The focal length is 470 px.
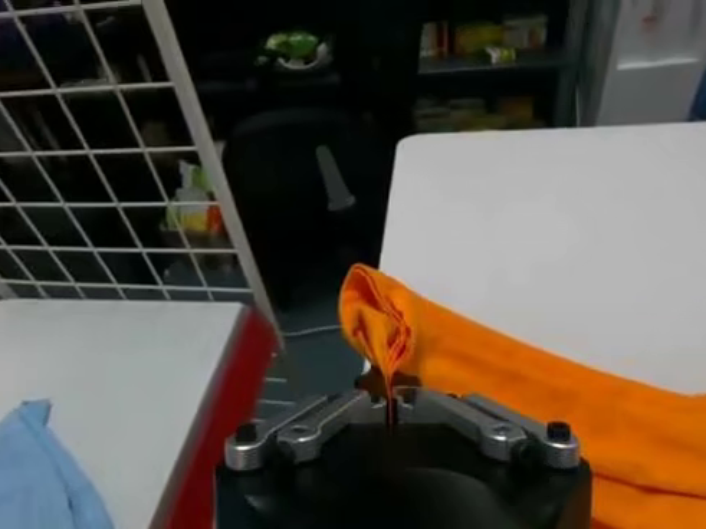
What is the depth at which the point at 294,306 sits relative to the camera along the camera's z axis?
5.154ft

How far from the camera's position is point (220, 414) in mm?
392

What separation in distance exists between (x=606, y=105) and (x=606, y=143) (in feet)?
3.91

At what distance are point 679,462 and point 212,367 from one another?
1.107 ft

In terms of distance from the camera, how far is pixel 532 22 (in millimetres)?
1628

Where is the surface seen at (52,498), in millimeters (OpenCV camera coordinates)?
(-214, 166, 336)

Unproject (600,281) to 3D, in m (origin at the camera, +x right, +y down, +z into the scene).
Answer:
(0.210, 0.014, 0.394)

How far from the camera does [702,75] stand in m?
1.55

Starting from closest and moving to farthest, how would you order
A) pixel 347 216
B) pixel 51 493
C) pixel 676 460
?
pixel 676 460 < pixel 51 493 < pixel 347 216

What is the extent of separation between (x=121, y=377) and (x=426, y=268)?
286 millimetres

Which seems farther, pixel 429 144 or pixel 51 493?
pixel 429 144

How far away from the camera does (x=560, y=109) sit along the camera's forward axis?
181.6 cm

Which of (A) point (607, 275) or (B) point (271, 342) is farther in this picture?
(B) point (271, 342)

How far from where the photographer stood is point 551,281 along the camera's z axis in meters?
0.40

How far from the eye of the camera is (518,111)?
1.86 m

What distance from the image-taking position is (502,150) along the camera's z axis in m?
0.57

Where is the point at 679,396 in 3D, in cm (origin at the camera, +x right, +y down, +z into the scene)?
(19.4, 7.8, 27.2)

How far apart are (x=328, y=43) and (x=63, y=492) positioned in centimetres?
160.1

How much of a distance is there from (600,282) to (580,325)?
0.05 meters

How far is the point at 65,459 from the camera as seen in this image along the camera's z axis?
1.181 ft

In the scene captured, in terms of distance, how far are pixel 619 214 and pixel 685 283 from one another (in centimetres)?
9.9

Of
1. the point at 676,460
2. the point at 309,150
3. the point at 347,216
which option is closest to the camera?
the point at 676,460

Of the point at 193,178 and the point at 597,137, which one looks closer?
the point at 597,137
